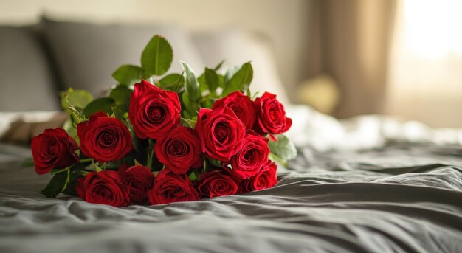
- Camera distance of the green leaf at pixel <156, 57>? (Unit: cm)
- around 98.1 centimetres
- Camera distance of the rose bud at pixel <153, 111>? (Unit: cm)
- around 88.6 centimetres
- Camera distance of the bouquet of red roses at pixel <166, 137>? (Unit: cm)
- around 88.9 centimetres
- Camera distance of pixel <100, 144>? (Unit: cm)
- around 88.0 centimetres
